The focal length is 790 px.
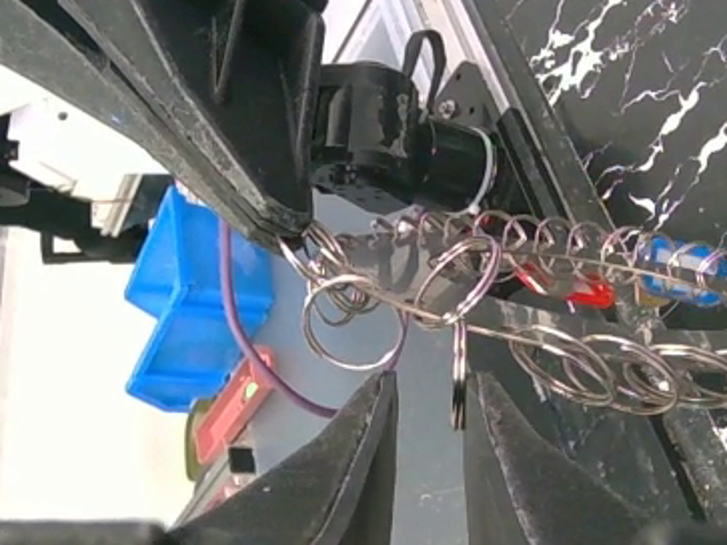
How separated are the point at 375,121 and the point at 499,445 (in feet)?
1.309

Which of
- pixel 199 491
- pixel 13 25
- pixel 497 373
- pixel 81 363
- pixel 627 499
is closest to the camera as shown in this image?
pixel 13 25

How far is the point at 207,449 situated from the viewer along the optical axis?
983 millimetres

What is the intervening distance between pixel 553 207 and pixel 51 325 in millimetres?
2288

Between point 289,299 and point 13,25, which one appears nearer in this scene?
point 13,25

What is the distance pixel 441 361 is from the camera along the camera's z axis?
0.585 m

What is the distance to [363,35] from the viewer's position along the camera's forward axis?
79.7cm

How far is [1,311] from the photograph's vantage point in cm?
247.2

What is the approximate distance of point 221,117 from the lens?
0.179 m

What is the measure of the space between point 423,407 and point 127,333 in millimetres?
2158

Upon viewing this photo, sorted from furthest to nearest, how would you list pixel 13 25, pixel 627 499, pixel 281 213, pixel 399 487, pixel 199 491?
pixel 199 491 → pixel 399 487 → pixel 627 499 → pixel 13 25 → pixel 281 213

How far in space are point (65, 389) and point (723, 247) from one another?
2326 millimetres

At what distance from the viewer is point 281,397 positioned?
0.836 metres

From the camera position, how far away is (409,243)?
0.181 m

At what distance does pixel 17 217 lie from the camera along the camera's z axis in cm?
169.9

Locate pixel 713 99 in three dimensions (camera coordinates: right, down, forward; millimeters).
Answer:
(185, -92, 399)

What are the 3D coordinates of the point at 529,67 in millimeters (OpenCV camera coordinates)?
(118, -145, 547)

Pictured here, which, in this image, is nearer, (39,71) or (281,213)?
(281,213)

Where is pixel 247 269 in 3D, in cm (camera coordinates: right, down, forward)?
(-12.9, -0.3, 90.4)

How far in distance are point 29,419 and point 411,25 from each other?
199.8 centimetres

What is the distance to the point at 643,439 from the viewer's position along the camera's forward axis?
1.343 ft

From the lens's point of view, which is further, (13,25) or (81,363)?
(81,363)

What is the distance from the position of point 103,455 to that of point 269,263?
1.666 meters
